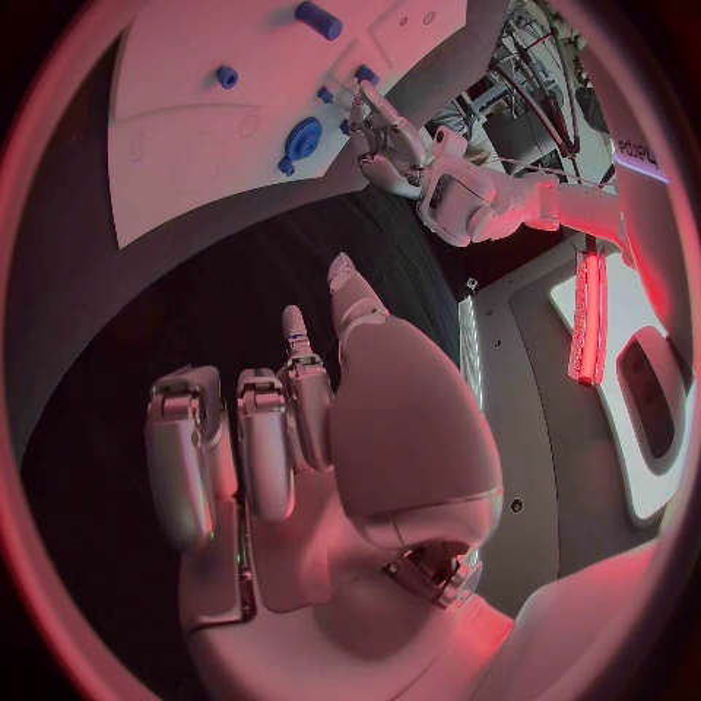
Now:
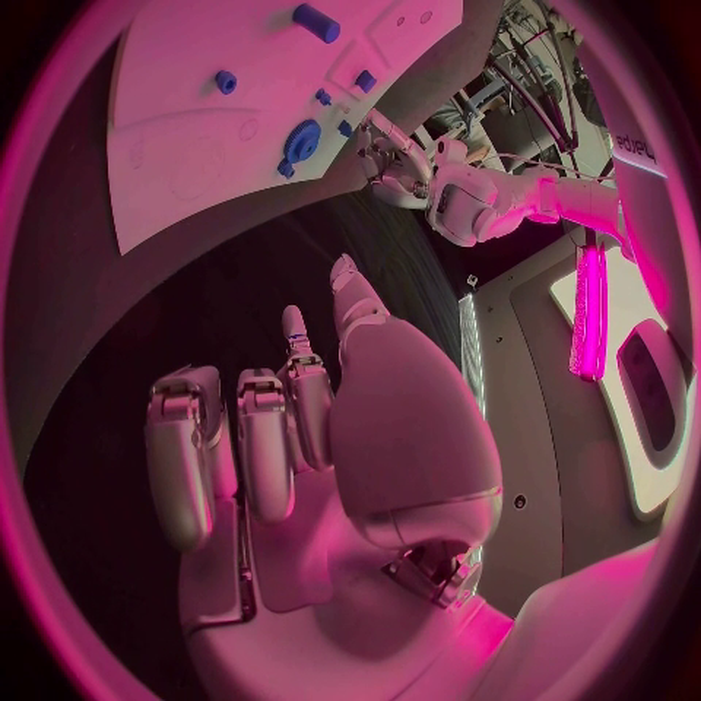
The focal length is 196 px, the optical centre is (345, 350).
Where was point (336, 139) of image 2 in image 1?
[337, 137]
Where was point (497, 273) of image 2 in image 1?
[496, 277]
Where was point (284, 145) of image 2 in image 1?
[284, 142]
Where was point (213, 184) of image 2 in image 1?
[213, 180]
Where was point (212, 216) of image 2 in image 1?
[211, 212]
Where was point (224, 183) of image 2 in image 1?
[224, 179]
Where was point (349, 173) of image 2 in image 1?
[350, 172]
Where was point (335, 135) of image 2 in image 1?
[336, 133]
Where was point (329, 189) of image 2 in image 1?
[330, 188]
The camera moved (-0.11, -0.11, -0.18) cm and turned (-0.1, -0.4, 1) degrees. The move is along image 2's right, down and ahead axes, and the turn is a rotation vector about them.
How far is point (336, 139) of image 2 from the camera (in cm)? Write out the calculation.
Same point in image 1: (337, 137)
Lens distortion: small
Without the rotation = (337, 137) rotated by (0.1, 0.4, -1) degrees = (335, 136)
Shift in y = 136 - 139 = -3 px, too small to triangulate
Depth: about 28.0 cm
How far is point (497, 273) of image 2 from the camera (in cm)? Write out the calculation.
Same point in image 1: (496, 277)
Lens distortion: too large to triangulate
Depth: about 209.3 cm
